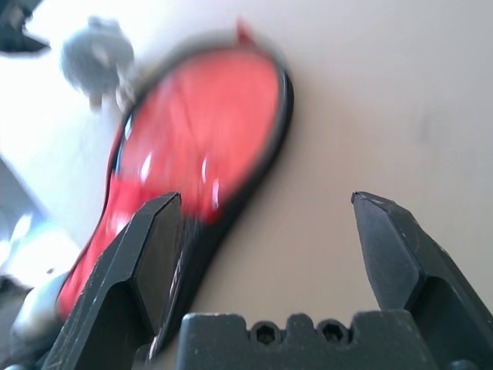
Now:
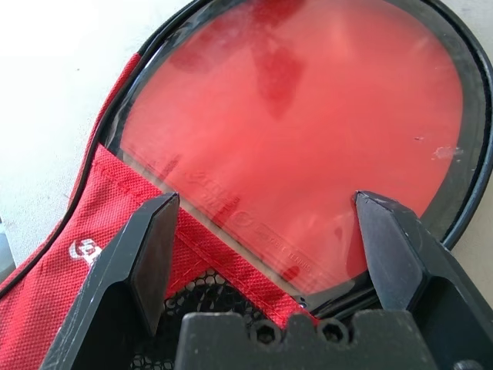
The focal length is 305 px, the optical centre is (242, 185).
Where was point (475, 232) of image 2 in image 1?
[304, 149]
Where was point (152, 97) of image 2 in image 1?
[136, 144]
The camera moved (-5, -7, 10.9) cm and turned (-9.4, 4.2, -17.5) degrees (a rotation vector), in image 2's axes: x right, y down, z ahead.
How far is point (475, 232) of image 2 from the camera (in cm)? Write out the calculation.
Same point in image 1: (304, 149)
Lens distortion: small
Corrected for the turn = (304, 149) rotated by (9.4, -4.2, 17.5) degrees = (298, 116)
Shift in x = 298 - 475 = -177 px
Pixels from centre = 298 - 242 = 56 px
Depth = (focal length · move right - pixels from centre · move ahead) / shift = (305 · (-5) - 56 · 10.9) / (-177) = (-1525 - 610.4) / (-177) = -2135.4 / (-177) = 12.1 cm
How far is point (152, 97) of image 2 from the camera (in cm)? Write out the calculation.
Same point in image 1: (136, 144)
Lens distortion: small
Corrected for the turn = (136, 144) rotated by (9.4, -4.2, 17.5) degrees = (132, 54)
Shift in y = 54 - 97 = -43 px
Pixels from centre = 54 - 185 = -131 px
Depth = (focal length · move down - pixels from centre · move ahead) / shift = (305 · (-7) - (-131) · 10.9) / (-43) = (-2135 - (-1427.9)) / (-43) = -707.1 / (-43) = 16.4 cm
